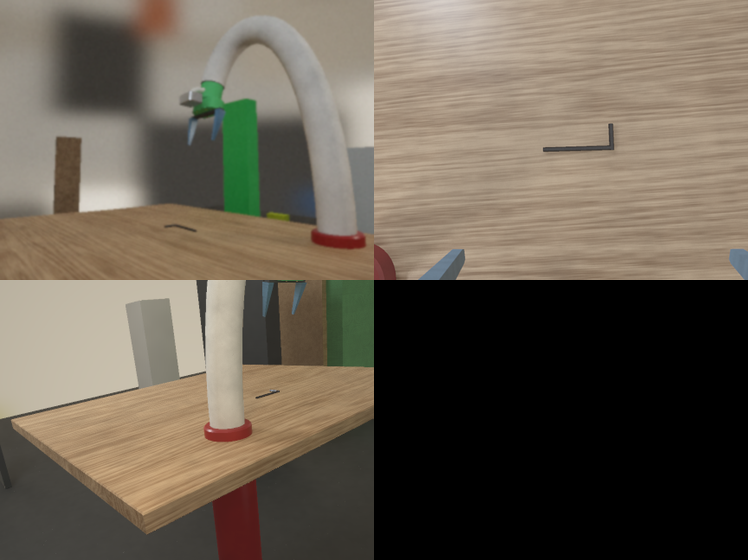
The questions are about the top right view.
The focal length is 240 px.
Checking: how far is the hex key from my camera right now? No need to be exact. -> Around 0.28 m.
